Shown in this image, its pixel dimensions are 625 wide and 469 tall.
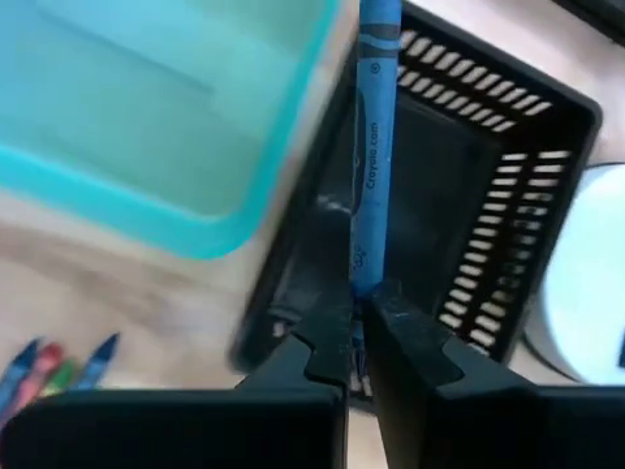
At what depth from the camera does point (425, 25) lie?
165 millimetres

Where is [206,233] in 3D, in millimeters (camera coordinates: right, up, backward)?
(-51, 0, -207)

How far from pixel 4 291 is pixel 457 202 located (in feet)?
0.736

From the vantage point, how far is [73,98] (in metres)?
0.194

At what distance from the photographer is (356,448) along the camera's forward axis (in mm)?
227

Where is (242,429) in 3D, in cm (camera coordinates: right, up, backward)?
(-0.6, -1.6, -3.4)

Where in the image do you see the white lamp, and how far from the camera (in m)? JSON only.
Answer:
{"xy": [621, 285], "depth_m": 0.209}

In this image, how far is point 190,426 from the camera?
3.4 centimetres

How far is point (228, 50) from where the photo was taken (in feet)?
0.662

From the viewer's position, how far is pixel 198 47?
20.0 cm

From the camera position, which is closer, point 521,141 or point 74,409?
point 74,409

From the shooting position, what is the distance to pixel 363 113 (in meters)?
0.088

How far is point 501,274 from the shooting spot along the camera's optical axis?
0.640ft

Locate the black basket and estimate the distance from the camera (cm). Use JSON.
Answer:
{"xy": [485, 248], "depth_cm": 21.0}

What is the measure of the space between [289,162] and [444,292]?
106mm

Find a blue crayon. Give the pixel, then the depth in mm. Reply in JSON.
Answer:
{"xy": [373, 156], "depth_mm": 90}

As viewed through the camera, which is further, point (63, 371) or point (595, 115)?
point (63, 371)

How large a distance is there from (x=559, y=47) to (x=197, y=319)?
24.3cm

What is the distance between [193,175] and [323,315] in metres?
0.142

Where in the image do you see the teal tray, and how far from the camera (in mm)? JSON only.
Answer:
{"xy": [107, 117], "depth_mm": 197}

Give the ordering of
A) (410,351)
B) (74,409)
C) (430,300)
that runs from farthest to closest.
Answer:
(430,300)
(410,351)
(74,409)
